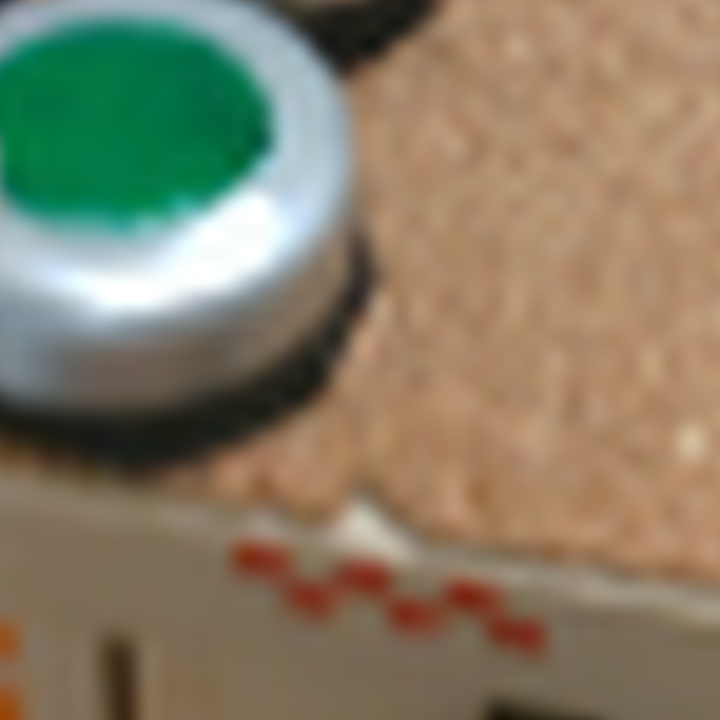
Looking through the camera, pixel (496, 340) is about 13 inches away.
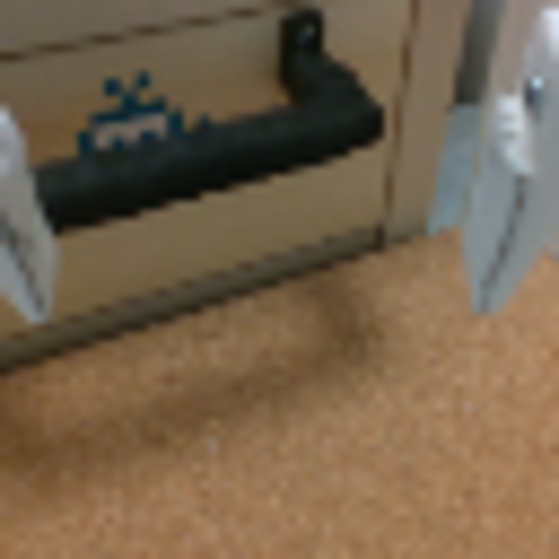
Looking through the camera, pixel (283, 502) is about 18 inches away.
